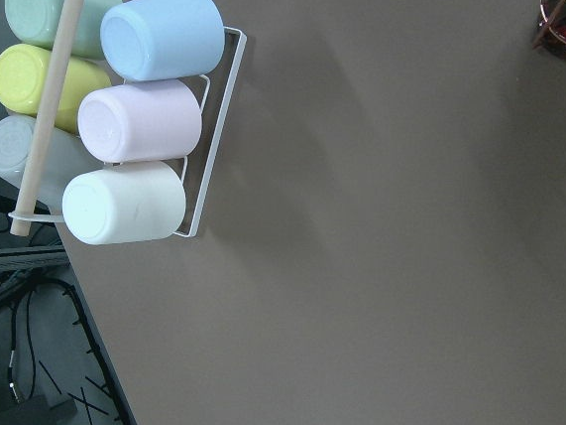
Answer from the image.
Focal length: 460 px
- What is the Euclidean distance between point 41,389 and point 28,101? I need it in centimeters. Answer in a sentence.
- In the real scene, point 41,389 and point 28,101 are separated by 139.8 cm, point to point.
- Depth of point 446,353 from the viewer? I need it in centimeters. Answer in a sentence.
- Seen from the camera, point 446,353 lies at a depth of 43.5 cm.
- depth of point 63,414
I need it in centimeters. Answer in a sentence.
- The camera sees point 63,414 at a depth of 143.3 cm.
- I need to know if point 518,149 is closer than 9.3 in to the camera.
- no
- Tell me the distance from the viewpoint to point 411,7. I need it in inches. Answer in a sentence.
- In this image, the depth of point 411,7 is roughly 17.7 in.
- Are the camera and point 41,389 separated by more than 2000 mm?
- no
